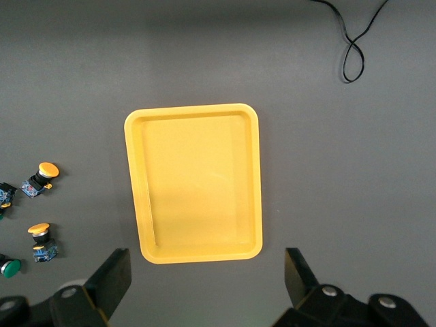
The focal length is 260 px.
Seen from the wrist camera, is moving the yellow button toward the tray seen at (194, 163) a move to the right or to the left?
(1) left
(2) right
(2) right
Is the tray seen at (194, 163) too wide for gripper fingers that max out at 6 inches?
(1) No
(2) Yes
(2) Yes
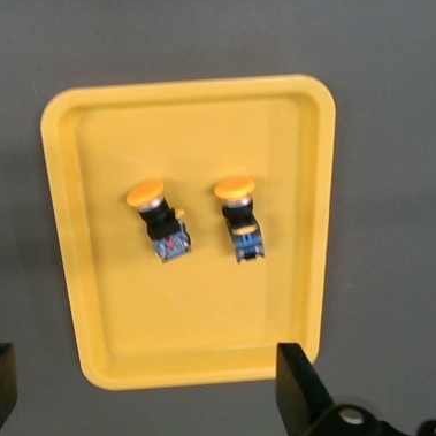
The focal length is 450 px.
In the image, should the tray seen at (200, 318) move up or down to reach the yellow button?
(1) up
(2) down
(1) up
